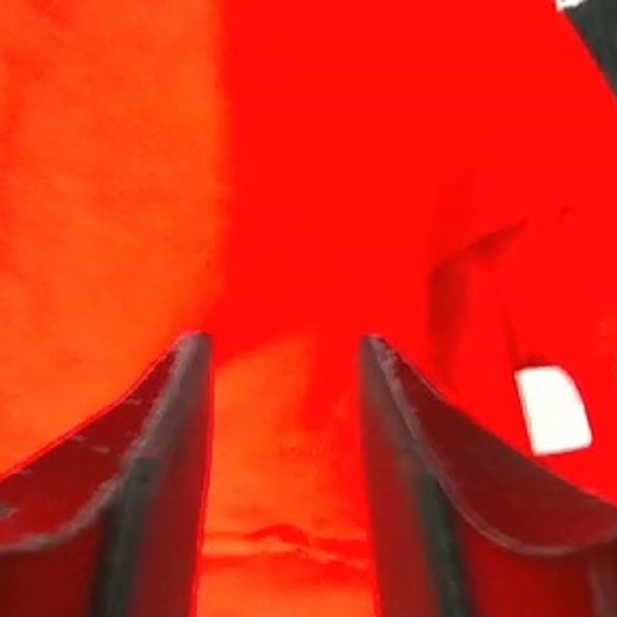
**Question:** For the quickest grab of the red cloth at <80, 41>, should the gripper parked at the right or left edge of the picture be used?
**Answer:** left

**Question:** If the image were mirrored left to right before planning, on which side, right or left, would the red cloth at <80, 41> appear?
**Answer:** right

